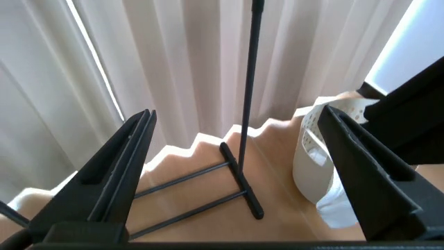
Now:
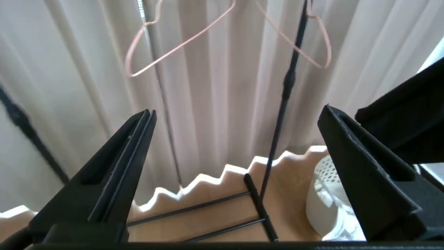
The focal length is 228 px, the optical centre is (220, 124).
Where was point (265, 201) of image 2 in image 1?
[245, 170]
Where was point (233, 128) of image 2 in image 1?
[198, 84]
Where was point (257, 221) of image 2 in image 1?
[237, 194]
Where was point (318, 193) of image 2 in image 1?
[308, 152]
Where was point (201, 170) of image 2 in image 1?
[167, 142]
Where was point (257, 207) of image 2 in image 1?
[236, 179]
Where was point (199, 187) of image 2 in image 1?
[167, 163]
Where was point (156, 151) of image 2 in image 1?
[99, 119]
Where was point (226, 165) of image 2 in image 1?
[197, 134]
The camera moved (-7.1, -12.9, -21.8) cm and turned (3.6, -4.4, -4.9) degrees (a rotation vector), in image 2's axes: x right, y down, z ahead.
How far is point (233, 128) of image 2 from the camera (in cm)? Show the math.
Same point in image 1: (198, 84)
Lens distortion: small
With the camera's turn undone = (198, 84) rotated by (-3.6, 4.4, 4.9) degrees = (219, 98)
Parallax in y = 98 - 128 = -30 px
Pixels from centre = 98 - 124 = -26 px
Depth = (focal length * move down - pixels from centre * move ahead) / parallax = (228 * (-12.9) - (-26) * (-21.8)) / (-30) = (-2941.2 - 566.8) / (-30) = -3508 / (-30) = 116.9 cm
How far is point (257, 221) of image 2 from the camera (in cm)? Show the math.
Same point in image 1: (237, 194)
Lens distortion: small
With the camera's turn undone = (237, 194) rotated by (-3.6, 4.4, 4.9) degrees = (248, 213)
Parallax in x = 248 - 257 = -9 px, too small to triangulate
Estimated depth ≈ 119.6 cm
